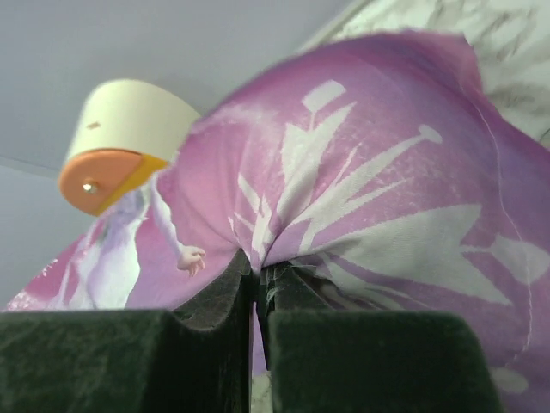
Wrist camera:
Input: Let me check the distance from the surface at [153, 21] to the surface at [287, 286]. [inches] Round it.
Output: 24 inches
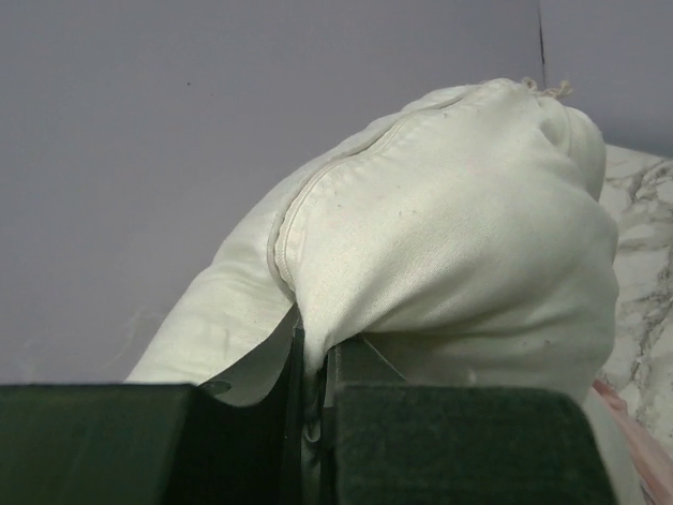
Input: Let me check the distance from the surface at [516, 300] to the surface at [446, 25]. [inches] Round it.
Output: 27 inches
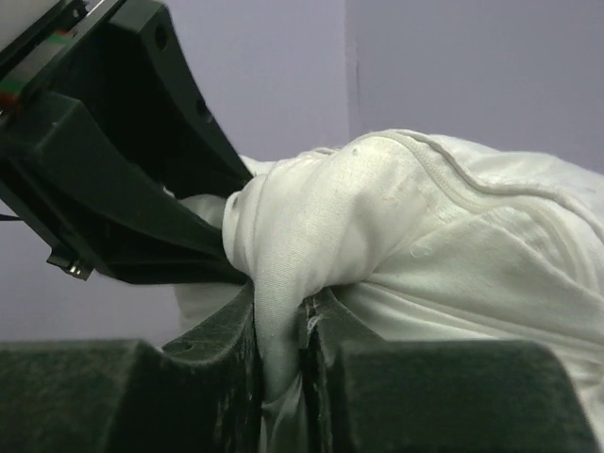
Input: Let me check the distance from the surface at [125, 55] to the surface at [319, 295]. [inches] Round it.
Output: 4 inches
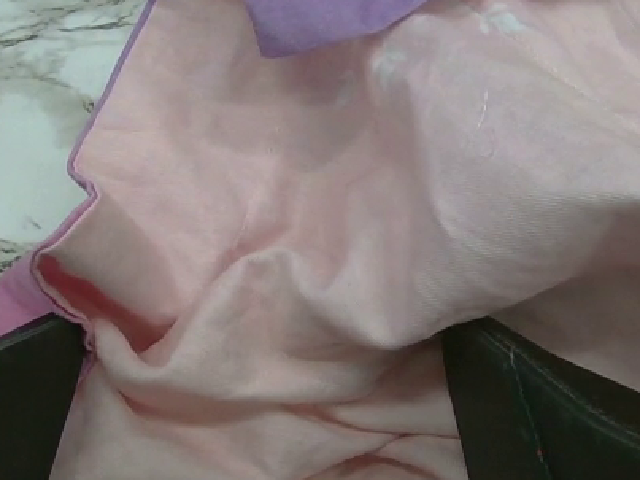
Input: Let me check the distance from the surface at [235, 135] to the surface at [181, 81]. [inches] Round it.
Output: 1 inch
